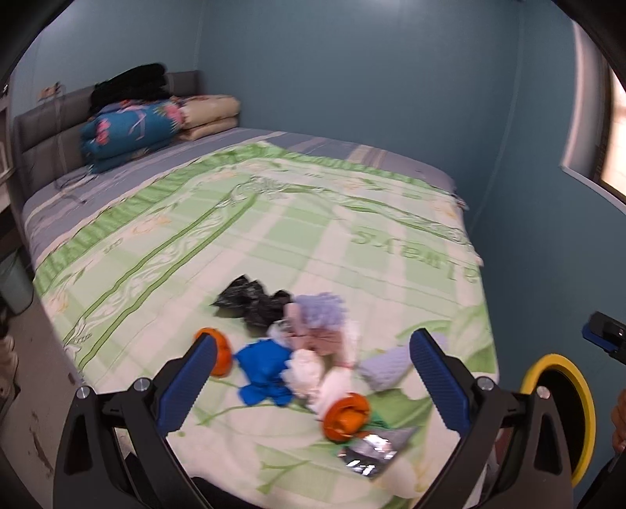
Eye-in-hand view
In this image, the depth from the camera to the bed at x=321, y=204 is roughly 663 mm.
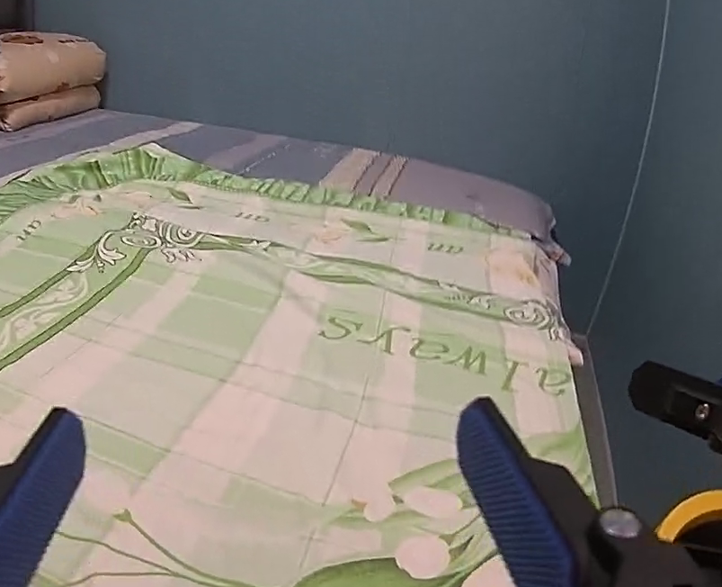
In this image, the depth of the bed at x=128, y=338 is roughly 617 mm.
